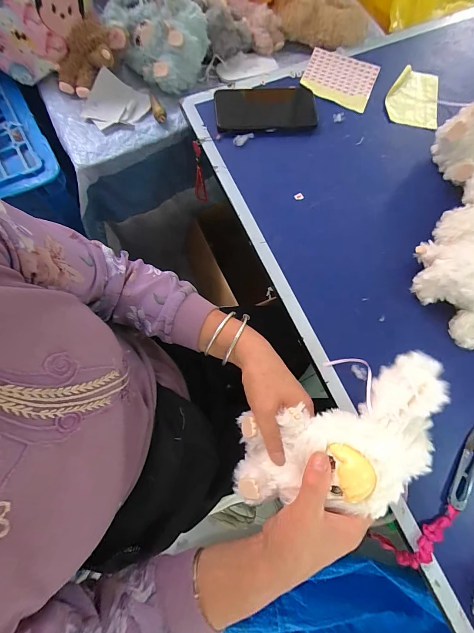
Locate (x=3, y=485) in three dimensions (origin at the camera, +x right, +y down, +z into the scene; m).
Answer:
(-0.153, 0.111, 0.197)

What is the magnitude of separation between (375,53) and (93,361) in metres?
0.696

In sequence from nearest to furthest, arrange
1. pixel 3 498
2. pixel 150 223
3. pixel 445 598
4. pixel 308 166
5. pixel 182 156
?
1. pixel 3 498
2. pixel 445 598
3. pixel 308 166
4. pixel 182 156
5. pixel 150 223

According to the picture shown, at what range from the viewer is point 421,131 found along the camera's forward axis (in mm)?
502

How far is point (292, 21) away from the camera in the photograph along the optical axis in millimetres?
531

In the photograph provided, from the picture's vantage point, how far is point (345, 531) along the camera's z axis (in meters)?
0.265

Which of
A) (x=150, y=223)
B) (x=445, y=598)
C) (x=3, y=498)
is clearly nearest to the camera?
(x=3, y=498)

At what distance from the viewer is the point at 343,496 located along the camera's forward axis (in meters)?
0.271

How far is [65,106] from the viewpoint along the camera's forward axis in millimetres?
500

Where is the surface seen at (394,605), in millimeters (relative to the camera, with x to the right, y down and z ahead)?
(380, 697, 726)

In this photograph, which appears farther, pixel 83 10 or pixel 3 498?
pixel 83 10

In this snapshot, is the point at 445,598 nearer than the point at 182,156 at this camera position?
Yes

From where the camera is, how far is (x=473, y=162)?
17.31 inches

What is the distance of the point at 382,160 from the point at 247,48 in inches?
12.58

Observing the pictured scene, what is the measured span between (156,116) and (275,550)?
60.9 cm

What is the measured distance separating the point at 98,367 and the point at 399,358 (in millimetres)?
295

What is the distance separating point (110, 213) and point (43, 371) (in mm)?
466

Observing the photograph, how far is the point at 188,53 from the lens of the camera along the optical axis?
0.484m

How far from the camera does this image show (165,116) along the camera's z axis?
499mm

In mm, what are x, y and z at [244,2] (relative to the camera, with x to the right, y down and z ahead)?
(12, -541, 518)

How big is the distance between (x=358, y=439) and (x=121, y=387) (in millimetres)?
234

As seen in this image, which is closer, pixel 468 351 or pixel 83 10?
pixel 468 351

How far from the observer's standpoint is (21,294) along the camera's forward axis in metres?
0.227
